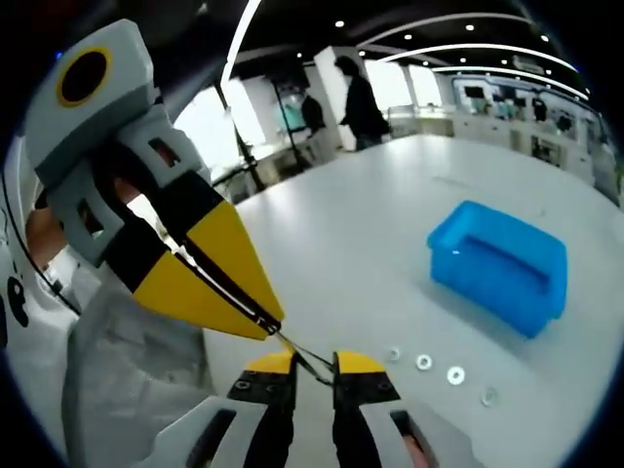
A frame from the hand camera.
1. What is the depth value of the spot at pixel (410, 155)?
roughly 624 millimeters
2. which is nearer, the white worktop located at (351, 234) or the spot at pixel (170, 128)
the spot at pixel (170, 128)
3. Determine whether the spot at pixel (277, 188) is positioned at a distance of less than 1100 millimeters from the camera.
yes
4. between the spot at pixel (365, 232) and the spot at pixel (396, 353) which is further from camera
the spot at pixel (365, 232)
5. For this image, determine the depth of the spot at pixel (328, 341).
roughly 195 millimeters
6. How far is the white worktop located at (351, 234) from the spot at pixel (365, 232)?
roughly 23 millimeters
